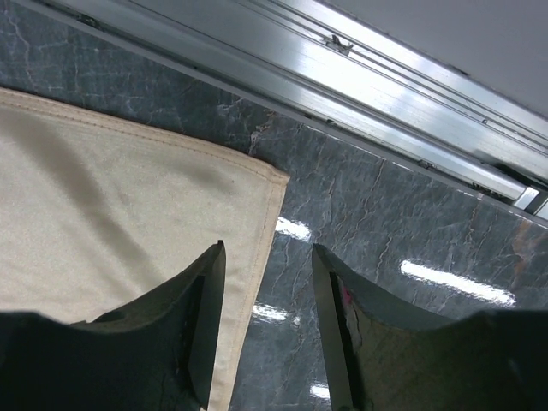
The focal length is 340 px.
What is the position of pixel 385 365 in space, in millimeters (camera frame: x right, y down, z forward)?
(19, 27, 56)

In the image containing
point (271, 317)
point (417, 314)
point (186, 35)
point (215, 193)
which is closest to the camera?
point (417, 314)

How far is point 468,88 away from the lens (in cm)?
18.4

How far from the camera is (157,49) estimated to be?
0.15 meters

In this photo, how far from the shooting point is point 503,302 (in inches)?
8.73

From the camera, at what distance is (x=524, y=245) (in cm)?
19.9

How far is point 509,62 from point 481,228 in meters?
0.09

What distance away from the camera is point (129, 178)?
168mm

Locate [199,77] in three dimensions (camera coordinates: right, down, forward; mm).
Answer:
(-32, -57, 148)

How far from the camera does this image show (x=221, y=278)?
0.14 metres

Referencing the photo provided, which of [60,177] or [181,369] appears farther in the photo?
[60,177]

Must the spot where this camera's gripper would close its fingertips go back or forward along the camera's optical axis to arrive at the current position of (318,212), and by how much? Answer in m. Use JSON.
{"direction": "forward", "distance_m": 0.033}

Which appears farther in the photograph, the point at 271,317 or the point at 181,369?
the point at 271,317

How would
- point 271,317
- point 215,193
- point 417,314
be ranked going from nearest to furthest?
point 417,314
point 215,193
point 271,317

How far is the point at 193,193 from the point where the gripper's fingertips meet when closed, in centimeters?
5.4

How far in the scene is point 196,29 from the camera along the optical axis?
15.3 cm

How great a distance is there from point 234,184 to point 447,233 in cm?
12.6

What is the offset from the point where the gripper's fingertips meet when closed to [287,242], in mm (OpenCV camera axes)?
(10, 0, 42)

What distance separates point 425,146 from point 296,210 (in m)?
0.08

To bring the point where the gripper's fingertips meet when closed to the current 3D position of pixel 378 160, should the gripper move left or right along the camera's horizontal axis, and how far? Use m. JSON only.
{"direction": "right", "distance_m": 0.056}

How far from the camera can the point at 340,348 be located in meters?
0.09

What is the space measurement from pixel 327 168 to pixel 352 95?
4.1cm

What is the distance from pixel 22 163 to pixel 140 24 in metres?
0.09

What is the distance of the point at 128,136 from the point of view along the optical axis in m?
0.16

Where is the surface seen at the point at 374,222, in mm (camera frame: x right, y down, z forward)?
(57, 9, 187)

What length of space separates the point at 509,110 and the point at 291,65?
12.8cm
